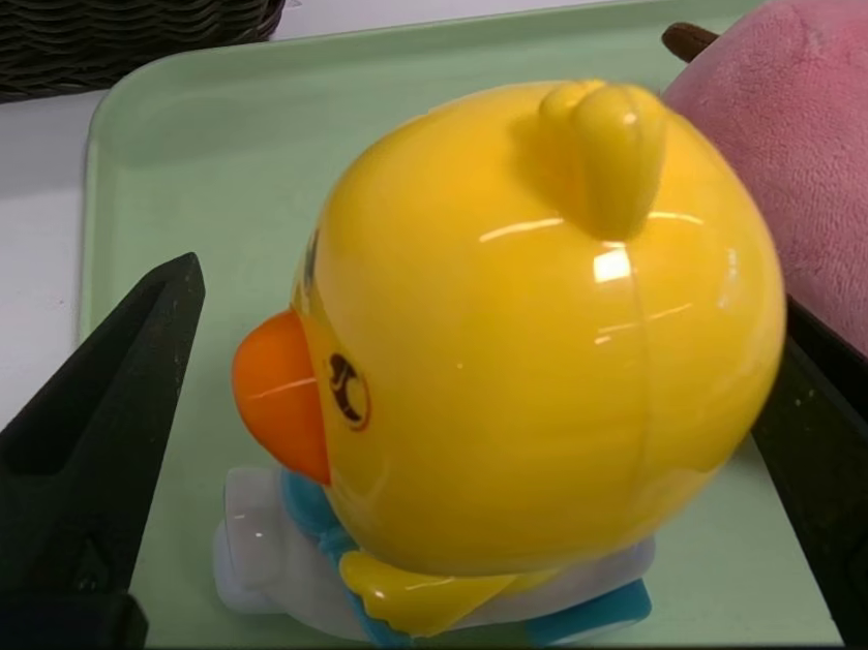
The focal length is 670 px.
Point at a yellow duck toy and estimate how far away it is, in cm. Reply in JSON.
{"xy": [507, 372], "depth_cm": 6.0}
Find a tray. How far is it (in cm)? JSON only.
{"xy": [232, 126], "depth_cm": 22.9}
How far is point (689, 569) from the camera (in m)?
0.150
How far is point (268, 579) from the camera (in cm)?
11.5
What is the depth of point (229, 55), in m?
0.235
